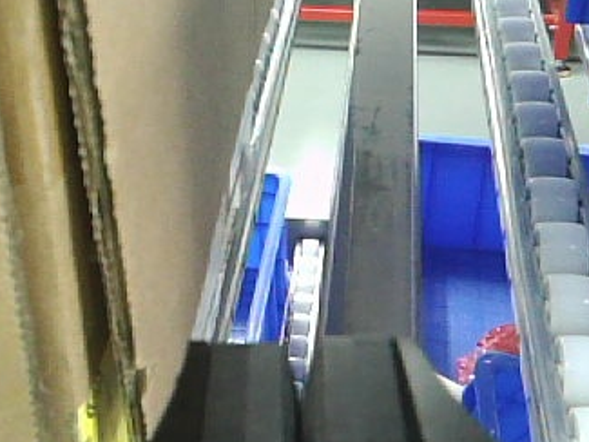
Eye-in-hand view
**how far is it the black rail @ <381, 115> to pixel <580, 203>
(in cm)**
around 11.3 centimeters

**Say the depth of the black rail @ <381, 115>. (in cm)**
around 48.0 centimeters

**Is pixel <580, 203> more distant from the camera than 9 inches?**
yes

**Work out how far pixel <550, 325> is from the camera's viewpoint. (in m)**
around 0.389 meters

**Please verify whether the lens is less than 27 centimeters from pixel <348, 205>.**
no

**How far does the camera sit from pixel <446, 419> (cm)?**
around 9.2 centimeters

